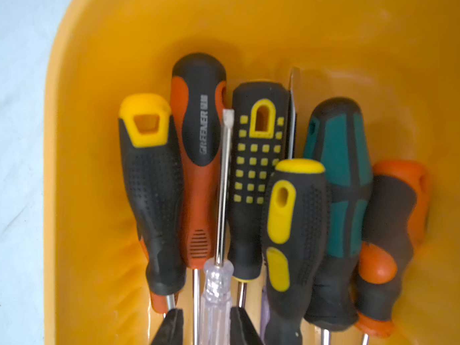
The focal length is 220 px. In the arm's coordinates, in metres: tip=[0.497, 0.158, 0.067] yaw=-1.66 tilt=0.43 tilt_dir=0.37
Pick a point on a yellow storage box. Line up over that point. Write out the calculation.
Yellow storage box: pixel (414, 79)
Where the gripper would land: (215, 297)
Gap right in the picture ~ 0.086 m
Gap up in the picture ~ 0.097 m
Picture right, in the arm's axes = (cos(yaw), sin(yaw)) = (cos(-1.66), sin(-1.66)) = (-0.089, -0.996)
Picture up, in the arm's axes = (-sin(yaw), cos(yaw)) = (0.996, -0.089)
Move = gap right * picture right + gap up * picture up = 0.086 * (-0.089, -0.996) + 0.097 * (0.996, -0.089) = (0.089, -0.094) m
New position = tip + move = (0.497, 0.158) + (0.089, -0.094) = (0.586, 0.064) m
Distance to move = sqrt(0.089**2 + (-0.094)**2) = 0.129 m
Lined up already (within 0.02 m)? 0.129 >= 0.02, so no
